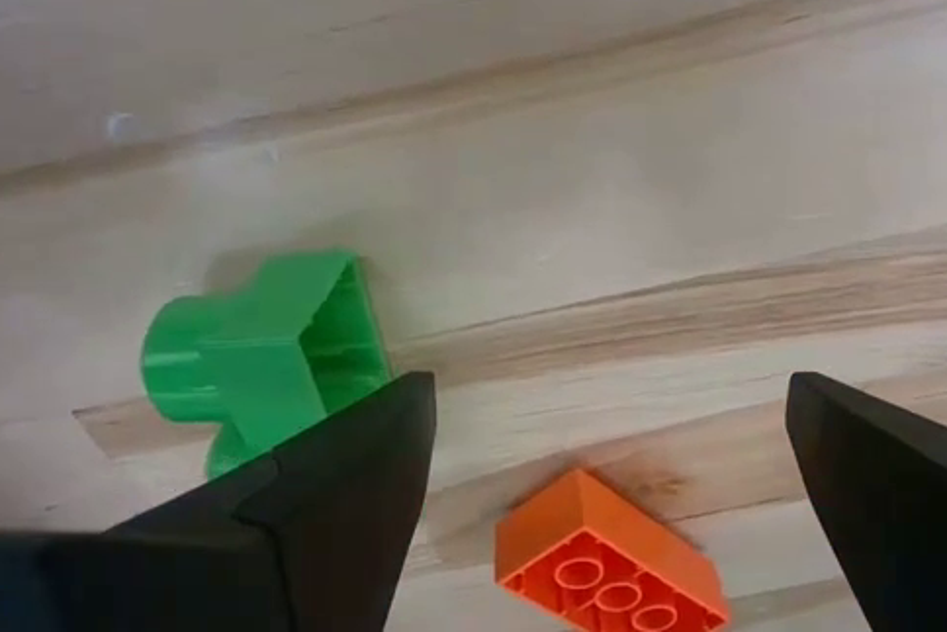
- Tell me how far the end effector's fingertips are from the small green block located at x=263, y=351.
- About 6.2 cm from the small green block located at x=263, y=351.
